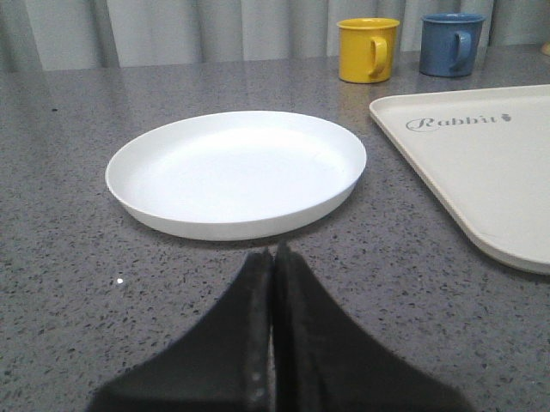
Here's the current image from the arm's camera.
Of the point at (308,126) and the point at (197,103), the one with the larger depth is the point at (197,103).
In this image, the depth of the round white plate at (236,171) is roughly 33.3 cm.
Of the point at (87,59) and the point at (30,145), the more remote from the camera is the point at (87,59).
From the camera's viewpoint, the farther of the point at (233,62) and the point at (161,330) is the point at (233,62).
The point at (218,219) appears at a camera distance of 26.9 cm.
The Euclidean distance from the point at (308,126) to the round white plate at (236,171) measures 8.2 cm.
